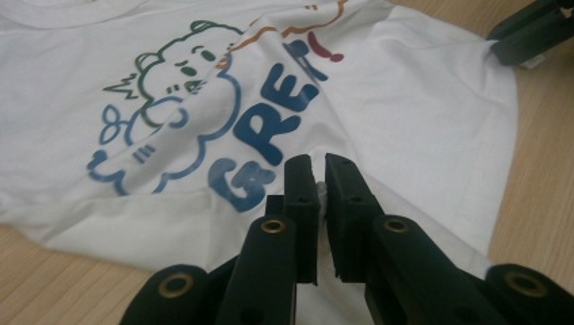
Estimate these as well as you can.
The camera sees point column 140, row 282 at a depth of 144 millimeters.
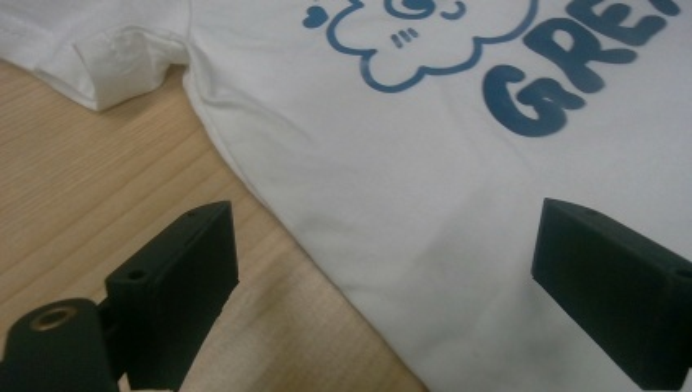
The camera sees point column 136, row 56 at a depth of 159 millimeters.
